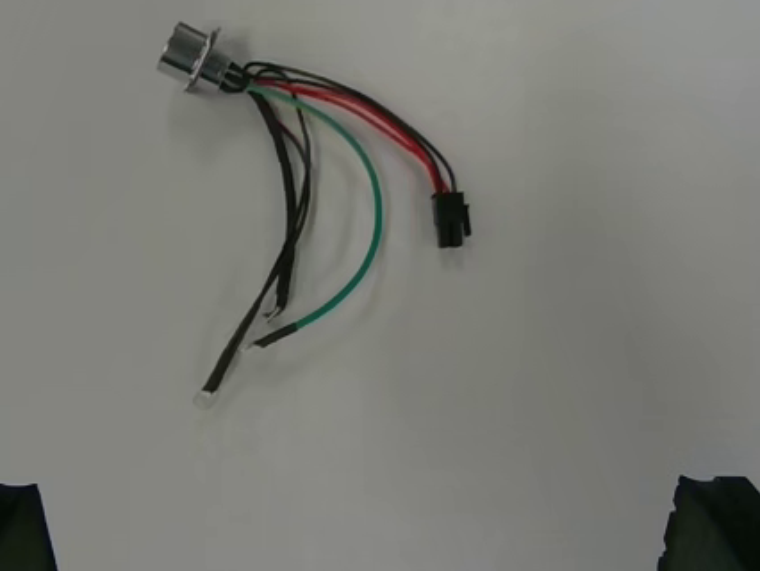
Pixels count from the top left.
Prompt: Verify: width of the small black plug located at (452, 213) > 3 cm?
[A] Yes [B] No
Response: B

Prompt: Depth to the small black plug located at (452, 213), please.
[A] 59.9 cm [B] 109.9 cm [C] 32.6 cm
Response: C

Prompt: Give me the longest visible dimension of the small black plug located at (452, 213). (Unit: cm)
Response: 2.6 cm

